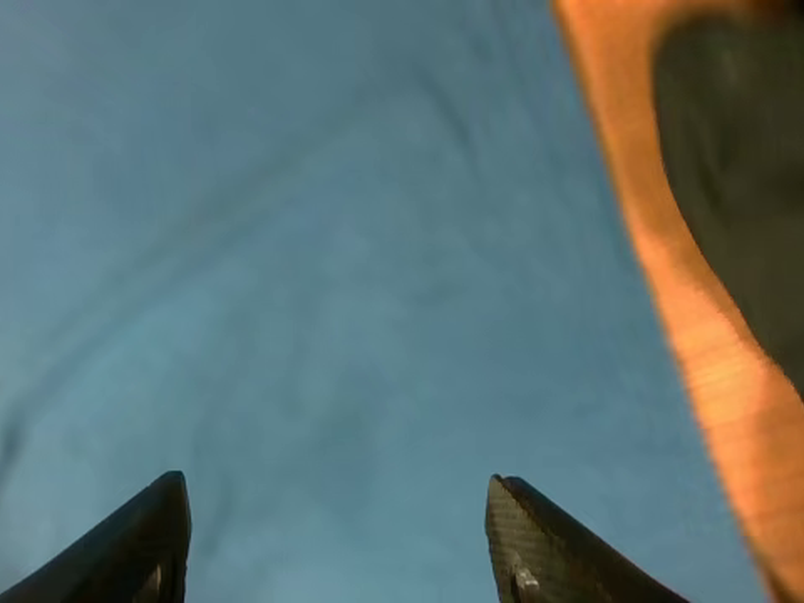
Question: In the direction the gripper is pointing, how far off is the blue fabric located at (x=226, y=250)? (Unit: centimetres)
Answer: 20 centimetres

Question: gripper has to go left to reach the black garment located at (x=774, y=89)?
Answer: no

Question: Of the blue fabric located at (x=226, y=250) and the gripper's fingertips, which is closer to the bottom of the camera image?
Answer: the gripper's fingertips

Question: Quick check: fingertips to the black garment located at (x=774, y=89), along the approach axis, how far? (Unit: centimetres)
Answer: 12 centimetres

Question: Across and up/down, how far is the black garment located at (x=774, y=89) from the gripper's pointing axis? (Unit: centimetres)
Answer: right by 14 centimetres and up by 6 centimetres

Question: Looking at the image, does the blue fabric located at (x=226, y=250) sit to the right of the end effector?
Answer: no

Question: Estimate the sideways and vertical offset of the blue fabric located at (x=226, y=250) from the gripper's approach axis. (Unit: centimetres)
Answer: left by 7 centimetres and down by 2 centimetres

